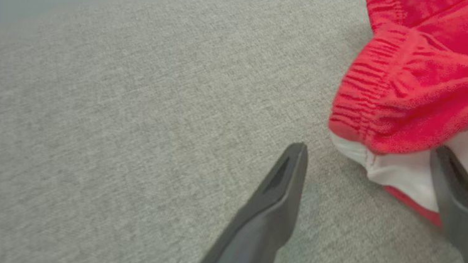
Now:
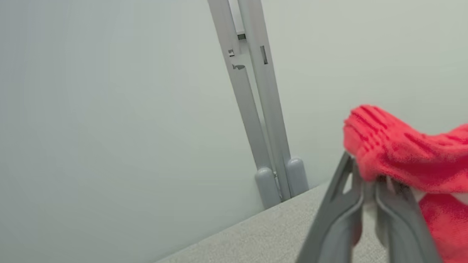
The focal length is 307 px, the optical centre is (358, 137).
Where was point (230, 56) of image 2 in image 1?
out of view
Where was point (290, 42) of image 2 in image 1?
out of view
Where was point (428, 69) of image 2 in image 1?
out of view
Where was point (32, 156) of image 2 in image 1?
out of view
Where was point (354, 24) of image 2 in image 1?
out of view
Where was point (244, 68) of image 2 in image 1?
out of view
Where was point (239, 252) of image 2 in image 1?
[89, 5]
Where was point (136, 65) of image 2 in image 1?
out of view
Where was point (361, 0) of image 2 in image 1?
out of view
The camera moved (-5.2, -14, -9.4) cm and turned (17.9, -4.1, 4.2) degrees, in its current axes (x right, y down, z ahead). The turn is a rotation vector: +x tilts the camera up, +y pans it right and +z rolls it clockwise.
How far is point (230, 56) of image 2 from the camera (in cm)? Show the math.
In image 1: out of view, so can't triangulate
Depth by eye ~ 55.2 cm
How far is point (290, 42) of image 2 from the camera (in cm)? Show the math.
In image 1: out of view, so can't triangulate
Depth by eye ~ 59.6 cm
